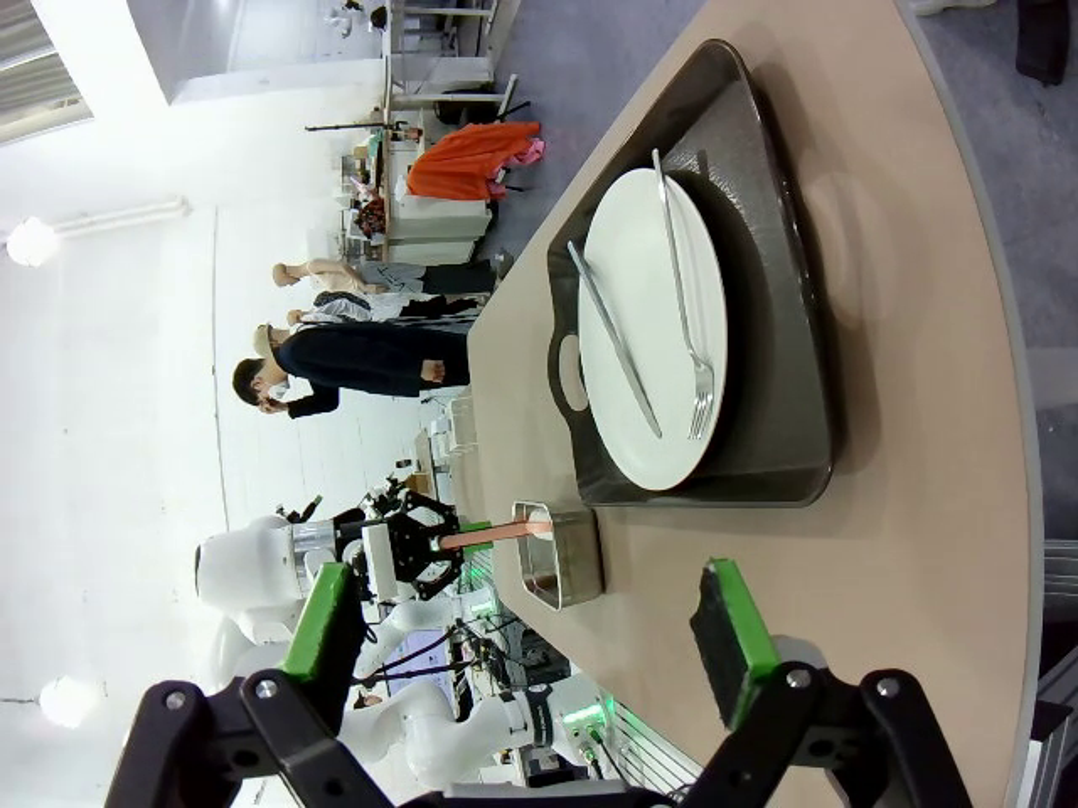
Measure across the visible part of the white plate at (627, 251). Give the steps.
Real size ~ 25.5 cm
Opposite edges: (643, 169), (663, 488)
Size in the image = sqrt((663 - 643)**2 + (488 - 169)**2) = 320 px
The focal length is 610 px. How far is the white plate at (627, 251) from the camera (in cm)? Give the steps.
Distance = focal length * real size / size in the image = 610 * 25.5 / 320 = 48.6 cm
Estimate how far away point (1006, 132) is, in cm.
79.0
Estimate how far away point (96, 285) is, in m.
3.74
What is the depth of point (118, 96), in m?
2.83
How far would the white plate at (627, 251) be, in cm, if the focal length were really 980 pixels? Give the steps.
Distance = focal length * real size / size in the image = 980 * 25.5 / 320 = 78.1 cm
